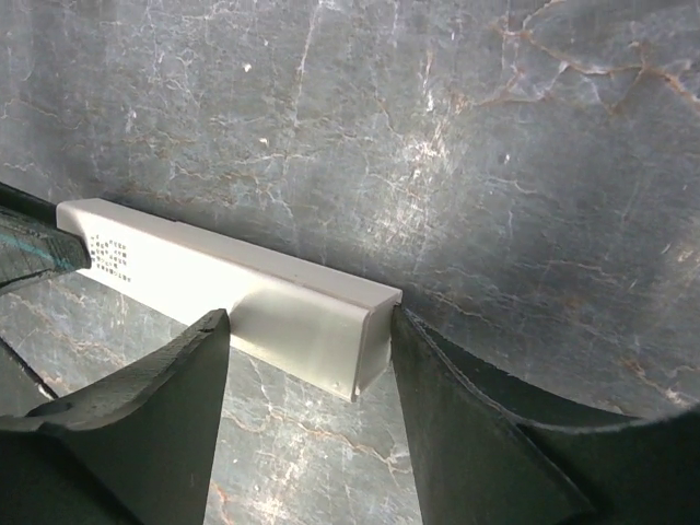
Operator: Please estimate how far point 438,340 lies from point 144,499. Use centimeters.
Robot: I get 7.0 centimeters.
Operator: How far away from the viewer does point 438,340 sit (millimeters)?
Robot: Point 438,340 sits about 114 millimeters away.
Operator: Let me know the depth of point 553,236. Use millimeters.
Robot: It's about 130 millimeters away.
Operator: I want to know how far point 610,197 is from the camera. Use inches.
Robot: Point 610,197 sits about 4.8 inches away.
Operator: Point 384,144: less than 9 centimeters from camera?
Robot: no
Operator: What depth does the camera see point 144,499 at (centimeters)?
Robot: About 7.3 centimeters.
